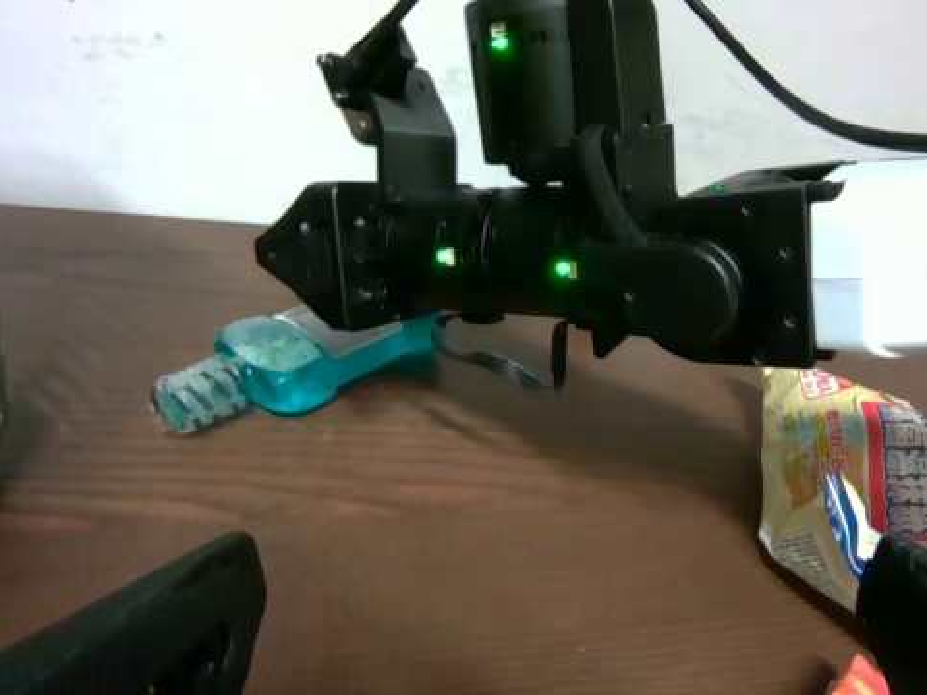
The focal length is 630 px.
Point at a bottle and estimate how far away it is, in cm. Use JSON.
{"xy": [286, 360], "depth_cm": 35.1}
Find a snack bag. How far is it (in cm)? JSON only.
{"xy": [848, 431], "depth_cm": 34.6}
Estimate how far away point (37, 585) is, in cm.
25.1
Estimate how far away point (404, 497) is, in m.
0.327
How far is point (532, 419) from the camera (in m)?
0.401
